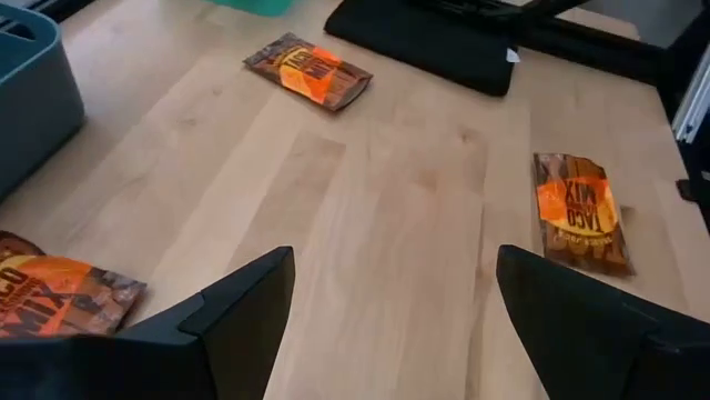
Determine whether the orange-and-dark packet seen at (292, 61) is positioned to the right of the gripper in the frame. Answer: no
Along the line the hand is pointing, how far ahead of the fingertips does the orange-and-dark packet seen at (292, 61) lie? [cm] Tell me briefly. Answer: 33.1 cm.
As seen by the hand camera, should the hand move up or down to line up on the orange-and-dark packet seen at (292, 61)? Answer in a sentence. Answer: That's a move up.
